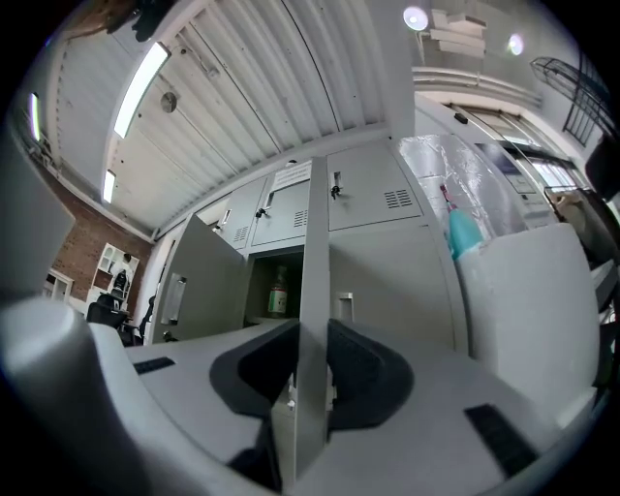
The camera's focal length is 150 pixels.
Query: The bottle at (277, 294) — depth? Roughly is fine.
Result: Approximately 500 mm
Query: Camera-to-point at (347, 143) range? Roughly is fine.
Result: Approximately 1280 mm
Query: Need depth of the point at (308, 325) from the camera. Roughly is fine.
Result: Approximately 102 mm
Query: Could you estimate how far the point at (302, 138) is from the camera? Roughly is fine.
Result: Approximately 1409 mm
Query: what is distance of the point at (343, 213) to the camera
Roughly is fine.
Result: Approximately 412 mm
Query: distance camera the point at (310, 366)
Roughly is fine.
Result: Approximately 93 mm
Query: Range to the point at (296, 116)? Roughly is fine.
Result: Approximately 1188 mm
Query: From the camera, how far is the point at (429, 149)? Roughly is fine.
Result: Approximately 474 mm
